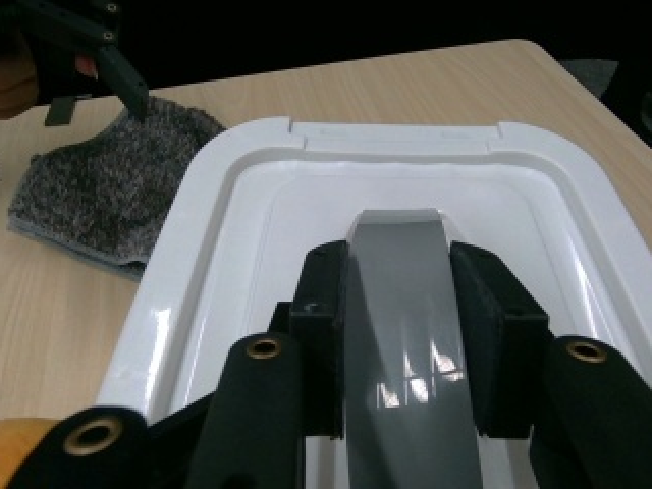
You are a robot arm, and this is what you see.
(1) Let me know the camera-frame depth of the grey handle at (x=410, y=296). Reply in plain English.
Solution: I'd say 8.5 cm.
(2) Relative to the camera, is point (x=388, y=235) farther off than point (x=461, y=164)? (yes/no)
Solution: No.
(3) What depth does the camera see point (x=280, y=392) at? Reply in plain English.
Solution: It's 5.8 cm away.
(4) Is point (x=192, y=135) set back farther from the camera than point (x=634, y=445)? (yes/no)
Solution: Yes.
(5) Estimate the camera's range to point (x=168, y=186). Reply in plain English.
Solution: It's about 31.9 cm away.
